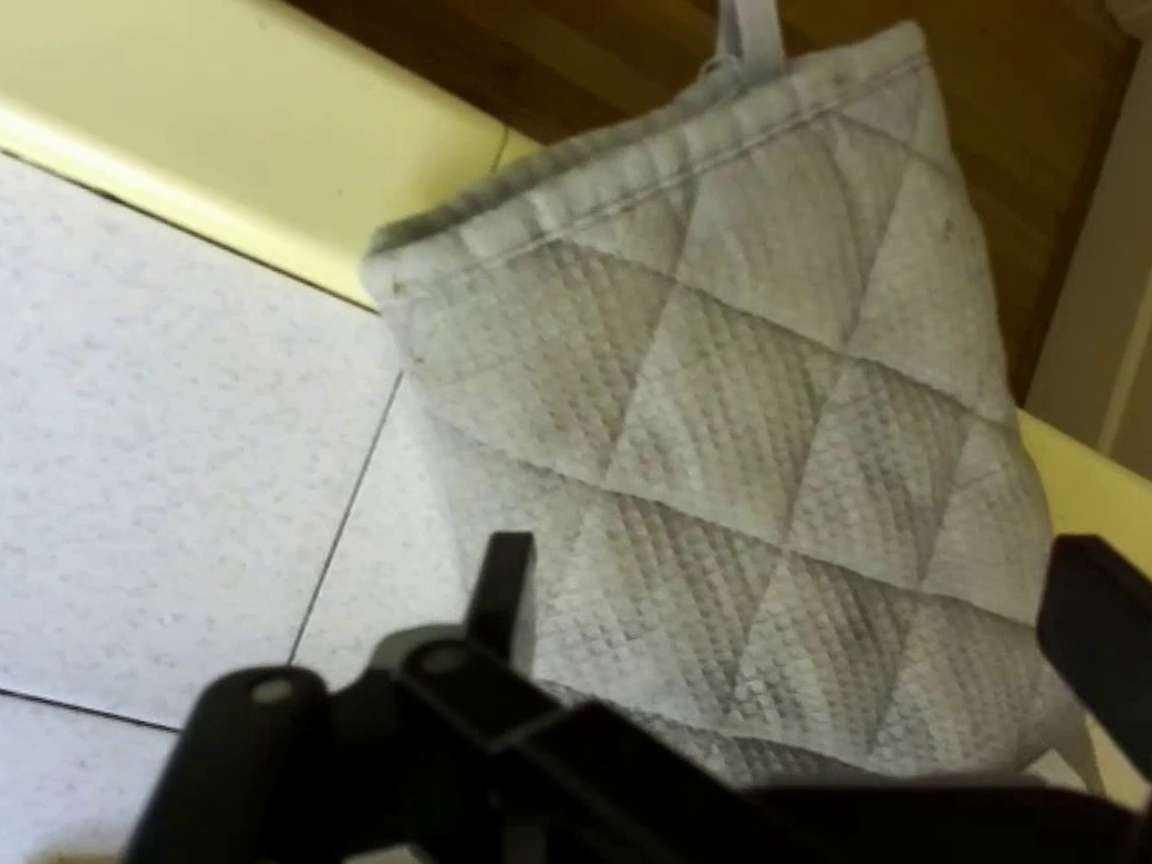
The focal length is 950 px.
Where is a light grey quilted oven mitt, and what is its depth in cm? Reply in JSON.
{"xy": [730, 389], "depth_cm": 21.1}
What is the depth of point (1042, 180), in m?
1.250
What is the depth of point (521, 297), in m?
0.191
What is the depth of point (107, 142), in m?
0.197
